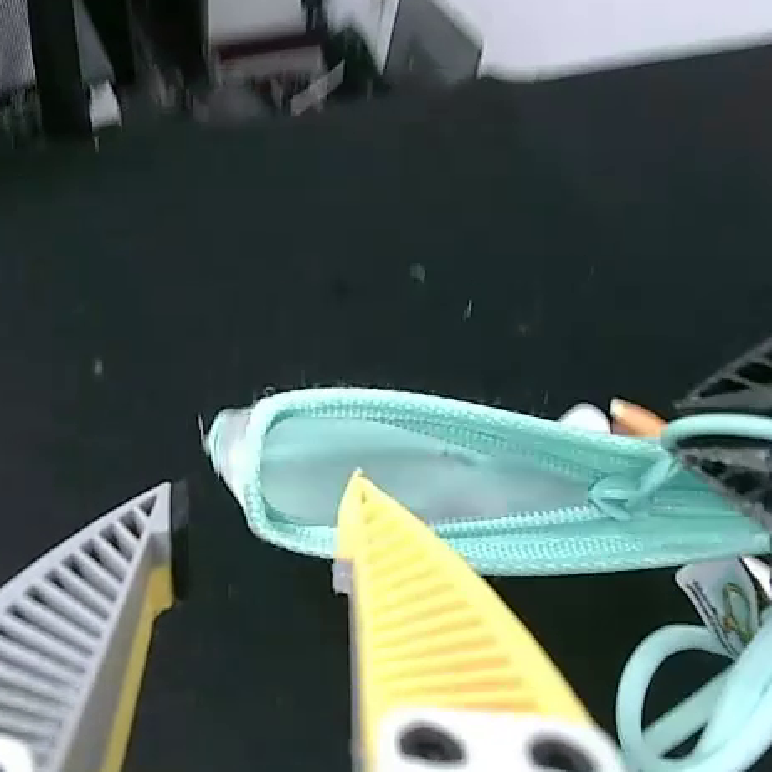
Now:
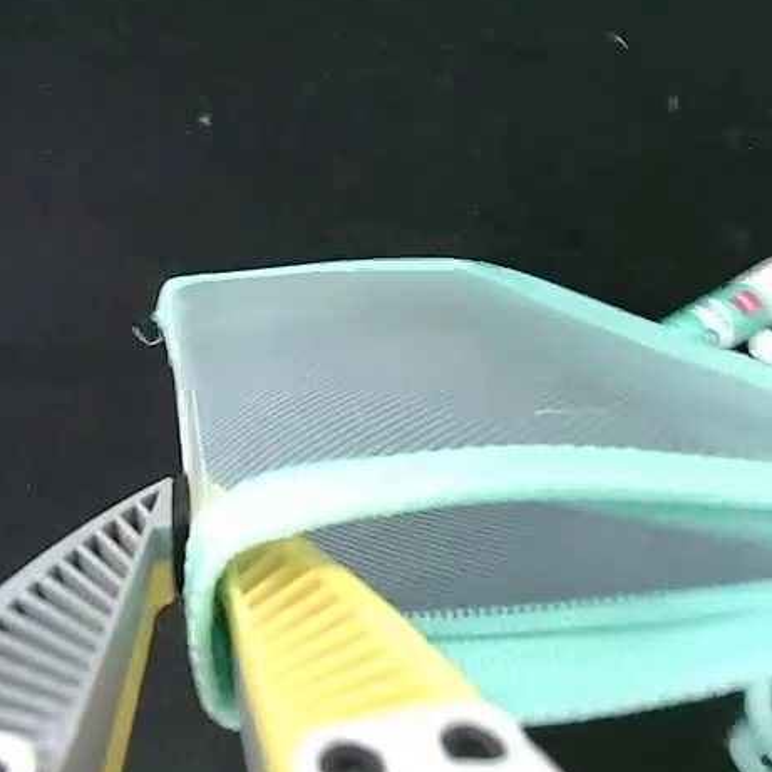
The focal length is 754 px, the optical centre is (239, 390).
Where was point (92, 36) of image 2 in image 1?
[3, 325]
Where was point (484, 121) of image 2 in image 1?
[331, 344]
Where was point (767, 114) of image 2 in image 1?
[552, 307]
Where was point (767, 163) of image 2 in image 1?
[562, 342]
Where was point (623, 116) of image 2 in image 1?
[439, 325]
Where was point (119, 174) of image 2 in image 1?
[32, 427]
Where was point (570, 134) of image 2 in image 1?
[400, 344]
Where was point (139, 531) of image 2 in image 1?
on the gripper
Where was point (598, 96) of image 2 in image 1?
[416, 314]
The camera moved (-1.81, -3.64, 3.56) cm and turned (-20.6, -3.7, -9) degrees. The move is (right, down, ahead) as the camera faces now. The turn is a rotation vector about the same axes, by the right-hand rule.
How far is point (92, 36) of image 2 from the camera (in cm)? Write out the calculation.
In image 1: (3, 325)
Lens distortion: small
With the camera's turn undone = (3, 325) rotated by (20.6, 3.7, 9) degrees = (69, -3)
Disparity in y = -3 − 36 = -39 px
Pixels from centre = -3 − 390 = -393 px
Depth = (focal length × move down − pixels from centre × move ahead) ÷ disparity = (754 × (-3.64) − (-393) × 3.56) ÷ (-39) = (-2744.56 − (-1399.08)) ÷ (-39) = -1345.48 ÷ (-39) = 34.5 cm
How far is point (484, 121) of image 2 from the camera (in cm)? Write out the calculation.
In image 1: (331, 344)
Lens distortion: small
With the camera's turn undone = (331, 344) rotated by (20.6, 3.7, 9) degrees = (421, 73)
Disparity in x = 421 − 484 = -63 px
Pixels from centre = 421 − 239 = 182 px
Depth = (focal length × move right − pixels from centre × move ahead) ÷ disparity = (754 × (-1.81) − 182 × 3.56) ÷ (-63) = (-1364.74 − 647.92) ÷ (-63) = -2012.66 ÷ (-63) = 31.9 cm
